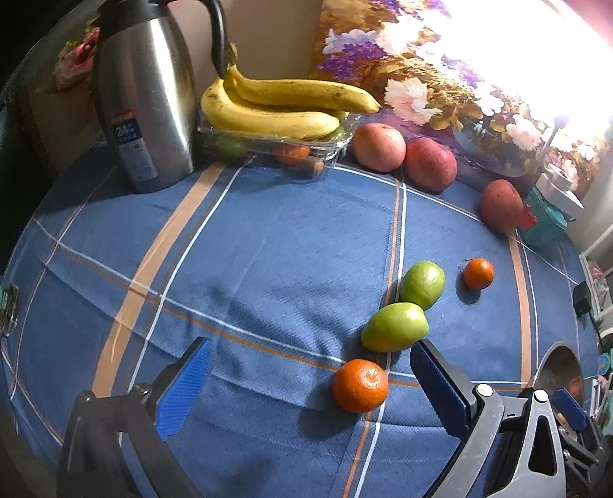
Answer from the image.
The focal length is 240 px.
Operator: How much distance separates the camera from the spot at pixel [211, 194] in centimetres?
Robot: About 23.5 cm.
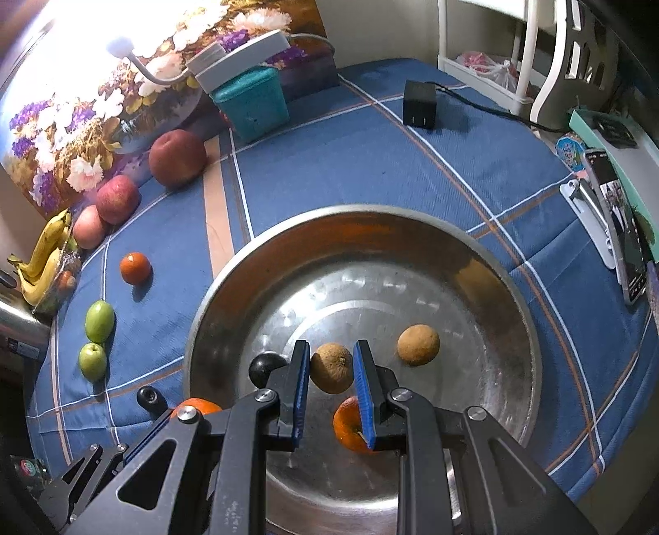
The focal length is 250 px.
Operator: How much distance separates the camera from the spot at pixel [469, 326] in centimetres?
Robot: About 15.2 cm.
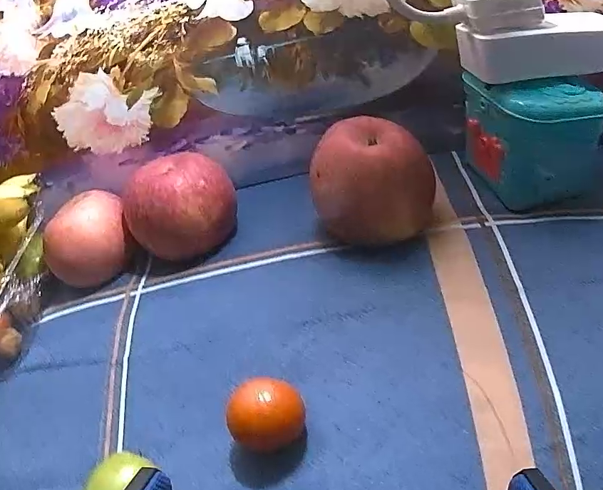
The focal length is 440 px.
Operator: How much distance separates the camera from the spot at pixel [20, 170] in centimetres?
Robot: About 31.4 cm.
